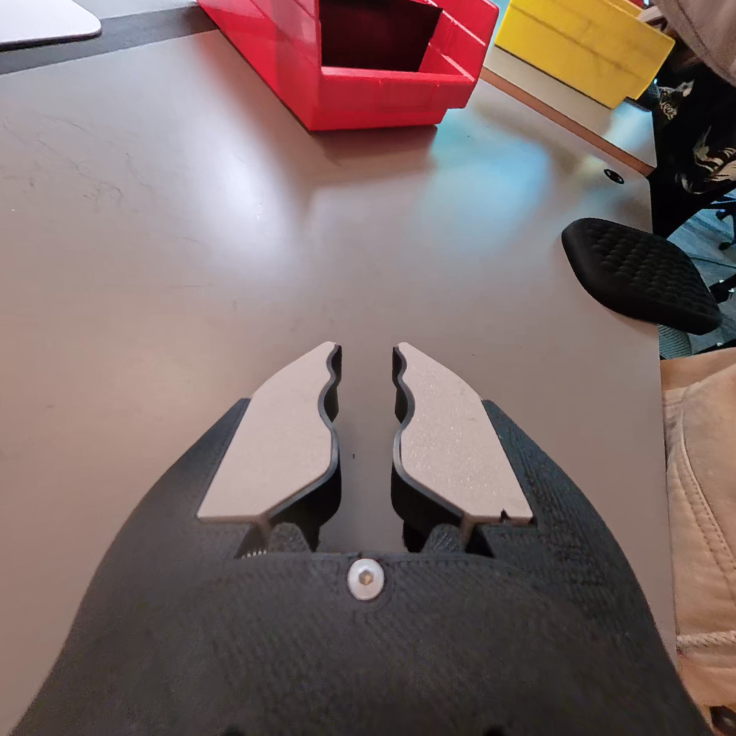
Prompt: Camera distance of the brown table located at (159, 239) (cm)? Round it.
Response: 20 centimetres or so.

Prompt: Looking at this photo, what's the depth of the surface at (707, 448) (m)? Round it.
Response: Somewhere near 0.21 metres.

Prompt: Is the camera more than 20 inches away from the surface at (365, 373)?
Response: no

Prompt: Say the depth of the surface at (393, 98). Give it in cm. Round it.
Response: 30 centimetres from the camera.

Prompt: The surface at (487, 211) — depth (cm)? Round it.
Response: I'd say 32 centimetres.

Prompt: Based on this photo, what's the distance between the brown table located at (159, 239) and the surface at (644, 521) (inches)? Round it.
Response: 14 inches

